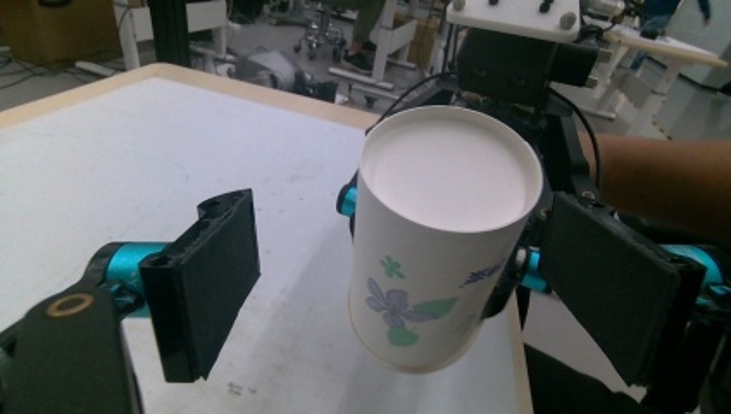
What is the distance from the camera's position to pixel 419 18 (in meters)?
3.156

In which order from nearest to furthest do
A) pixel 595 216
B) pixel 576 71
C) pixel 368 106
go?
pixel 595 216 → pixel 576 71 → pixel 368 106

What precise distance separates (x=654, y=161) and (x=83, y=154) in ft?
1.626

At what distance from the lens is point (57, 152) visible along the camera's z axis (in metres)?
0.354

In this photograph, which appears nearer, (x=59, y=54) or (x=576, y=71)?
(x=576, y=71)

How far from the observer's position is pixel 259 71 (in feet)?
6.128

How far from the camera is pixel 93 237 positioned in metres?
0.277

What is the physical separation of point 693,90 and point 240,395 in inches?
217.98

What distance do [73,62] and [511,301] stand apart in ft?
8.680

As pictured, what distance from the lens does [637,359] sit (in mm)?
71

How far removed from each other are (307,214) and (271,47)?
3049 millimetres

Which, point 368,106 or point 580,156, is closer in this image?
point 580,156

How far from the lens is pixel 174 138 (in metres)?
0.410

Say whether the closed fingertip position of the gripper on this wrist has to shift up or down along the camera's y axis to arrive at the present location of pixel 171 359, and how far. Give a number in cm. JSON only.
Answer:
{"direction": "down", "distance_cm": 2.2}

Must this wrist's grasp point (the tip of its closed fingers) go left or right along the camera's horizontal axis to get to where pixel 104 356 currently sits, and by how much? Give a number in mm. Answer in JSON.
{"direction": "left", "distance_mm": 45}

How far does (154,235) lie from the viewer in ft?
0.946

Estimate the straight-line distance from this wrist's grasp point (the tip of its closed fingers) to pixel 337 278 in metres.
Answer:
0.181

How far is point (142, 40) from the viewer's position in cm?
193.3

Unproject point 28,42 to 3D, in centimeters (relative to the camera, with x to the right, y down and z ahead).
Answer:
(-176.6, -86.1, 195.0)

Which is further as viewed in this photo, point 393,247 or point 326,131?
point 326,131

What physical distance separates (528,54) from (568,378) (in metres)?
0.341

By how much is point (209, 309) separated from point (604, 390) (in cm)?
43.2

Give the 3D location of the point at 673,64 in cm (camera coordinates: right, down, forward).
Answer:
(179.9, -83.0, 217.1)

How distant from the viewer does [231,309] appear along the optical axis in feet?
0.285

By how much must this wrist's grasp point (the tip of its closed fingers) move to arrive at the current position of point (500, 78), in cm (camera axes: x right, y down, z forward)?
(5.3, -6.7, 5.9)

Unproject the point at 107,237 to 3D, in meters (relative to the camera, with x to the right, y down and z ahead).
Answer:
(-0.194, 0.023, 0.279)

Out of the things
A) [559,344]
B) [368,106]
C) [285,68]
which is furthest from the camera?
[368,106]
